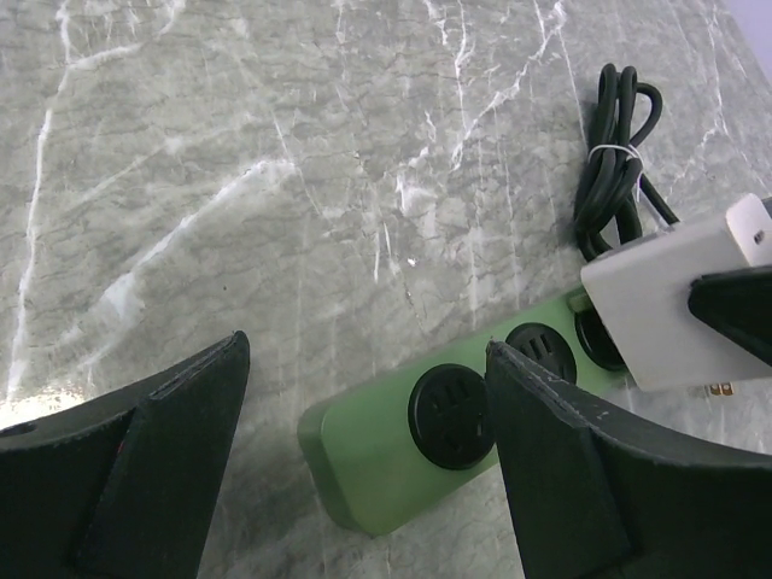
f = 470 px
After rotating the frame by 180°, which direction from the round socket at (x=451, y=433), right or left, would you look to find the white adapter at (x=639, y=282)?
left

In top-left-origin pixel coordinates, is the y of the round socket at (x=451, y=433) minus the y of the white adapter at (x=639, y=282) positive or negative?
positive

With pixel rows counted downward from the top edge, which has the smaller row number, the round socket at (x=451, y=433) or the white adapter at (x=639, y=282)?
the white adapter

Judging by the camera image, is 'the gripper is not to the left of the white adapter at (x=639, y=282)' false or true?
false

